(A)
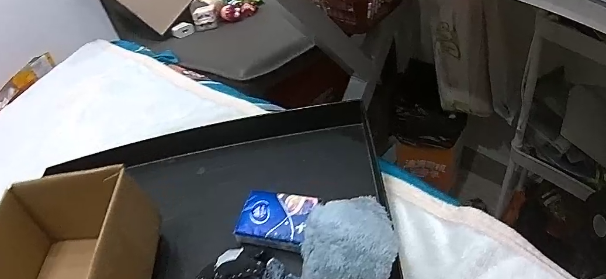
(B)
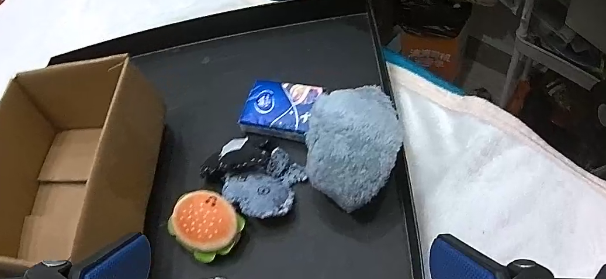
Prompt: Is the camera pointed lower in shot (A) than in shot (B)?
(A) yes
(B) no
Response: (B)

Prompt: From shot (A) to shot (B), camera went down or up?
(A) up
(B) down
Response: (B)

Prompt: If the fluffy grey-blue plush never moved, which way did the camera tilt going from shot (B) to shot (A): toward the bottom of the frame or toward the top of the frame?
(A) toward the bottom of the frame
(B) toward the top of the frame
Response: (B)

